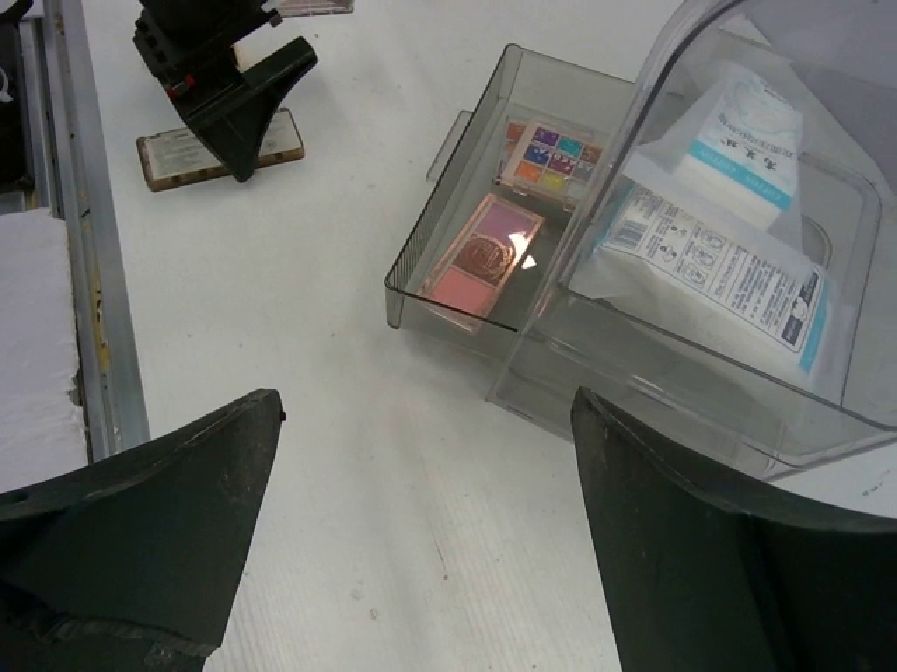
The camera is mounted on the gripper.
Robot, how far forward along the gripper's axis is the pinkish palette near [468, 279] from your fingertips?
Answer: About 179 mm along the axis.
Relative to where the hand is now, is the multicolour square palette near [552, 161] left or right?
Answer: Pretty sure it's right.
Left or right: which way must the jaws travel to line up with the pinkish palette near [468, 279]?
Answer: Right, that's it.
